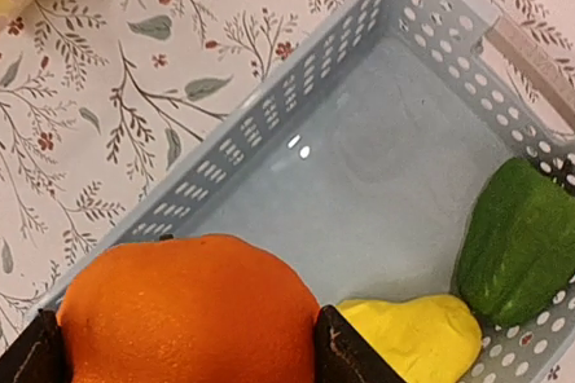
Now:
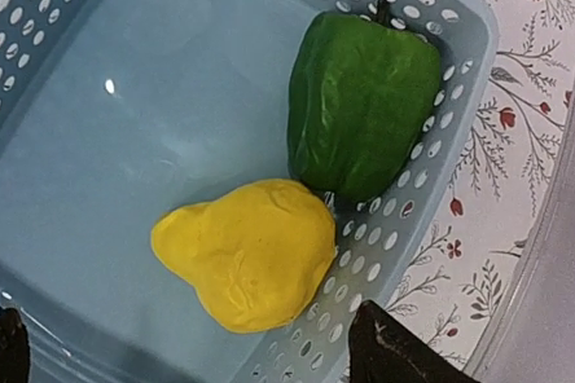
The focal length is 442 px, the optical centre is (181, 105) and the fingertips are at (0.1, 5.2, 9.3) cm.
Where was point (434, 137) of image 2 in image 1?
out of view
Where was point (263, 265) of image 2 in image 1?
[427, 370]
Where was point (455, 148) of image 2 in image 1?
out of view
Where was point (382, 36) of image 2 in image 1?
[564, 204]
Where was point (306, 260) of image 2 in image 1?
[456, 371]
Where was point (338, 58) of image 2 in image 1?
[526, 215]
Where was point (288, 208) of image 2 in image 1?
[458, 330]
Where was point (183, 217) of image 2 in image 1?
[365, 312]
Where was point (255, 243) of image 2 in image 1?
[426, 352]
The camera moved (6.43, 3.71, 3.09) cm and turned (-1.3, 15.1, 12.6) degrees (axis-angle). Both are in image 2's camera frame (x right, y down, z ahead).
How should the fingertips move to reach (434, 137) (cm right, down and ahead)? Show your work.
In image 1: out of view, so can't triangulate
Estimated depth ≈ 17.5 cm
Right of the camera ≈ 11.3 cm
Down from the camera ≈ 1.4 cm
From the fingertips = (right, down, depth) − fingertips = (11.3, 1.4, 17.5) − (0.1, 5.2, 9.3) = (11.2, -3.8, 8.2) cm
If I closed now, would that point be between the fingertips? no
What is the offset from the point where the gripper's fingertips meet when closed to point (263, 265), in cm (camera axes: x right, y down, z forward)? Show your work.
In image 1: (427, 370)
Lens distortion: too large to triangulate
Estimated depth ≈ 16.5 cm
Right of the camera ≈ 3.2 cm
Down from the camera ≈ 6.3 cm
From the fingertips = (right, down, depth) − fingertips = (3.2, 6.3, 16.5) − (0.1, 5.2, 9.3) = (3.1, 1.1, 7.2) cm
If I closed now, would that point be between the fingertips? no
